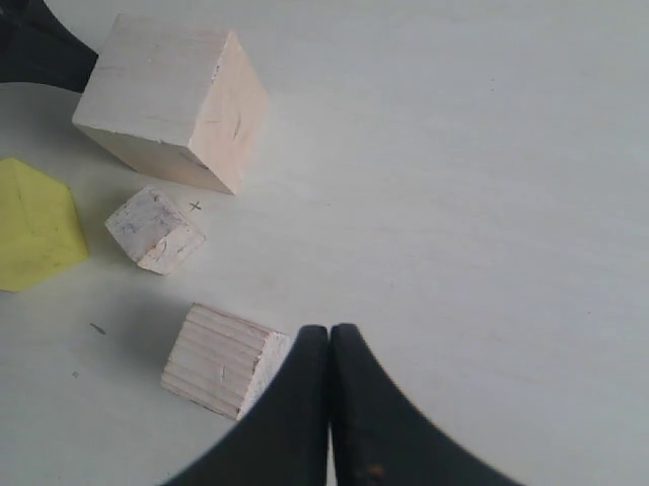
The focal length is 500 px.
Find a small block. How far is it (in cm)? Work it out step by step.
Pixel: (152, 232)
Edges: (125, 202), (181, 261)
Apparent size = √((181 - 125)² + (261 - 202)²) = 81 px
Real size ≈ 5.3 cm
Depth = focal length · real size / apparent size = 500 · 5.3 / 81 = 32.7 cm
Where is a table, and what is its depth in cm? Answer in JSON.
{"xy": [487, 203], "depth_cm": 32.4}
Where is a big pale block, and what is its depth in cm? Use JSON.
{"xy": [162, 96], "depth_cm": 29.1}
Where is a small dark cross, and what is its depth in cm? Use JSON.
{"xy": [195, 207], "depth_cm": 35.9}
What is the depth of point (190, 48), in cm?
29.7
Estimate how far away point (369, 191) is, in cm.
34.0
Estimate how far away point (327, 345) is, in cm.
10.4
